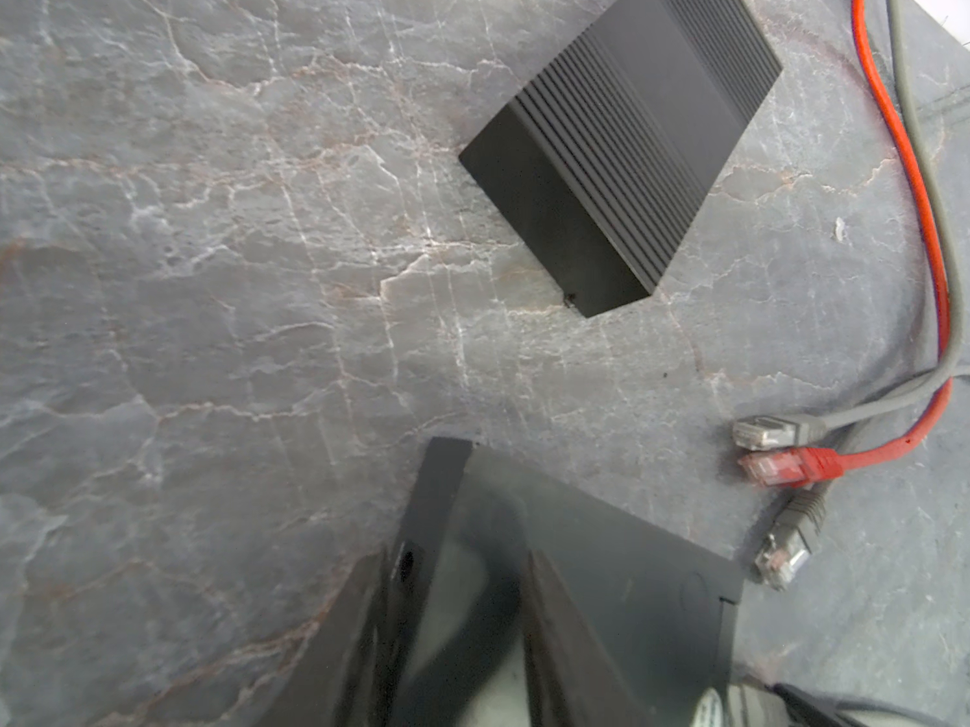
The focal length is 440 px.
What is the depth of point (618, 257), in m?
0.125
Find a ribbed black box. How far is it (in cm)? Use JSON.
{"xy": [596, 161], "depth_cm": 12.5}
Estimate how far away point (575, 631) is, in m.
0.066
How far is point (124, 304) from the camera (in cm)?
9.5
